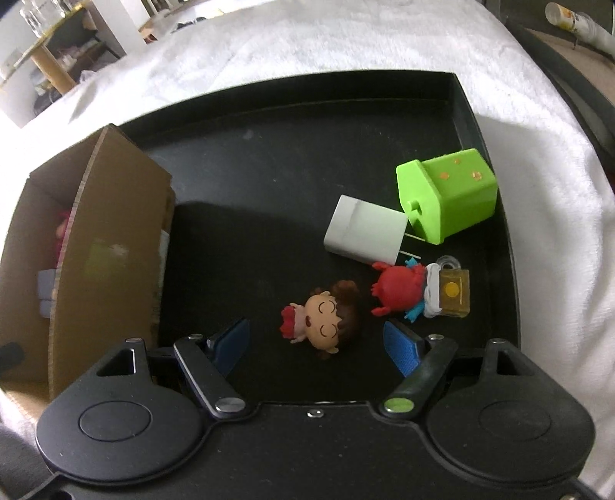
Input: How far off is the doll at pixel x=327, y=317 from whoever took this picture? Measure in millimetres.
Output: approximately 150 millimetres
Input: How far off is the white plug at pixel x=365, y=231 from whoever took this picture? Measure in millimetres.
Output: approximately 172 millimetres
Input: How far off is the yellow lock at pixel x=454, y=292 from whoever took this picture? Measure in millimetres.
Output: approximately 149 millimetres
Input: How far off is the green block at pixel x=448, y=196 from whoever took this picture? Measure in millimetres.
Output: approximately 140 millimetres
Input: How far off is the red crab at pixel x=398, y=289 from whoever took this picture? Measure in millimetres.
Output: approximately 155 millimetres
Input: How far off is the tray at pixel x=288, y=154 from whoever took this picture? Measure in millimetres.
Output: approximately 223 millimetres
